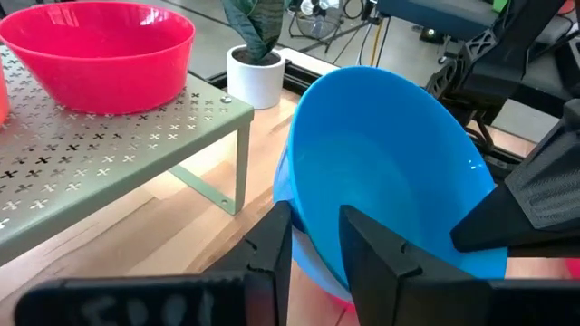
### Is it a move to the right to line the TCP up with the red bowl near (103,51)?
No.

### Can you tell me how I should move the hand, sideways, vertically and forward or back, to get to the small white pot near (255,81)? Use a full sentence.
I'd say 7.2 centimetres to the left, 2.4 centimetres up and 39.5 centimetres forward.

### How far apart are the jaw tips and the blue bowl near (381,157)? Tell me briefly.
Close to 10.0 centimetres.

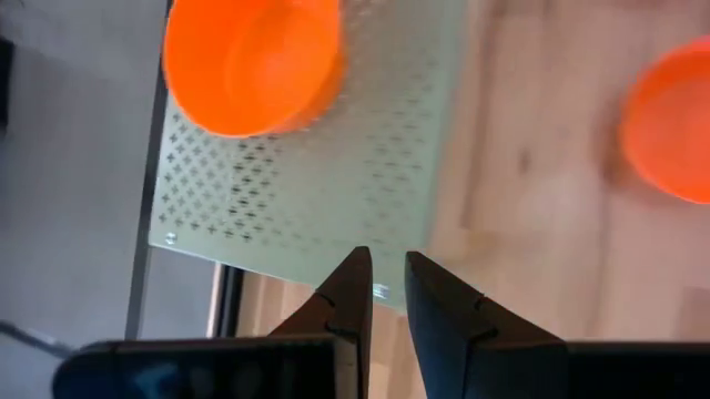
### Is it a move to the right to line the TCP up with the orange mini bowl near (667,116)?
Yes.

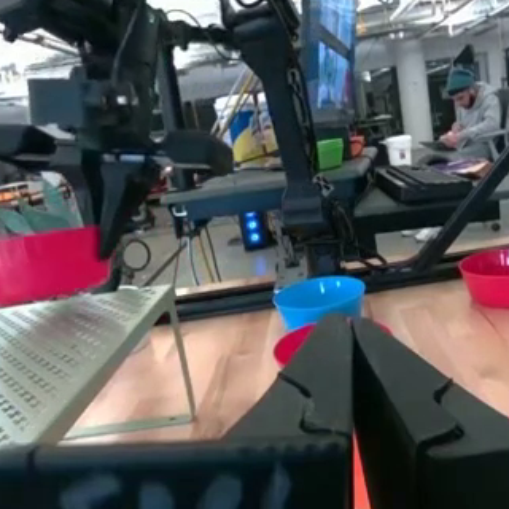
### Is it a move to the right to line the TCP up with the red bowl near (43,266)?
No.

